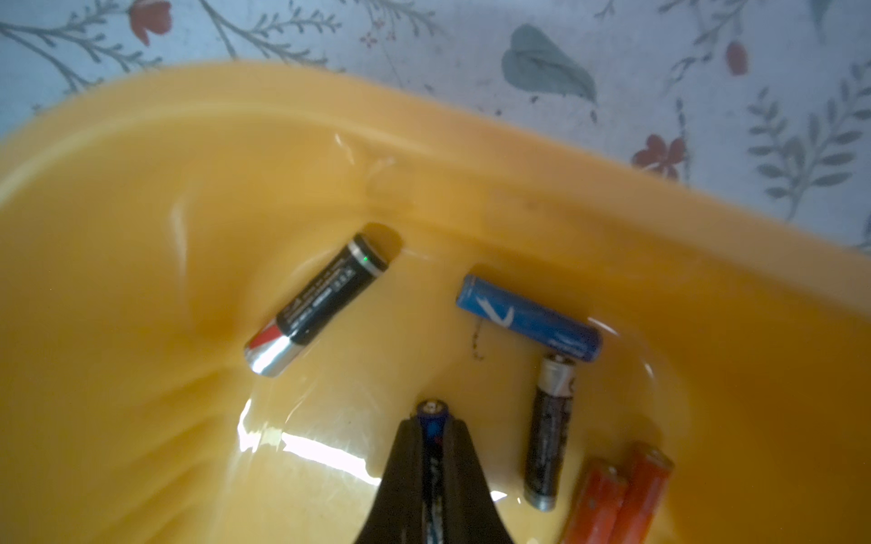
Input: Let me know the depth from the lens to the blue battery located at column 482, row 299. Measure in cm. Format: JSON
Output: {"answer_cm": 9.1}
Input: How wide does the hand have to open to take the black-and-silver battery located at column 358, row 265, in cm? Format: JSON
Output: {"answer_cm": 1.2}
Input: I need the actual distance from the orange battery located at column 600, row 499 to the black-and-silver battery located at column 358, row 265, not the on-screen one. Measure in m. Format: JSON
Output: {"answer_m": 0.101}
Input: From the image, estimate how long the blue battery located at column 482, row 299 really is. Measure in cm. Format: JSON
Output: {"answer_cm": 4.4}
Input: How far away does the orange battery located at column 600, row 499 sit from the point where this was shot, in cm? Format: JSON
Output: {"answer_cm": 9.5}
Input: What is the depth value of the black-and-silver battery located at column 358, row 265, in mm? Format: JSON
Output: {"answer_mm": 88}
